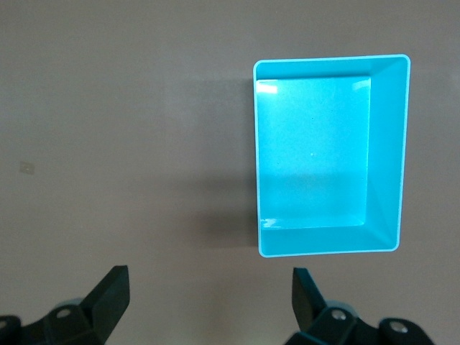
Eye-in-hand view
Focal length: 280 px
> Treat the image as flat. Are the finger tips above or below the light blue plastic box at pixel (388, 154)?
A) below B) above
A) below
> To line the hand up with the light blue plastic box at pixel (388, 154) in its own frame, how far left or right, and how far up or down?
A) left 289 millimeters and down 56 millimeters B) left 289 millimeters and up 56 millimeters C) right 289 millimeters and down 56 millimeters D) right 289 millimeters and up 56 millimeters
D) right 289 millimeters and up 56 millimeters
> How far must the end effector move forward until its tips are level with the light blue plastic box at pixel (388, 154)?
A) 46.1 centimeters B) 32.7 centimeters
B) 32.7 centimeters
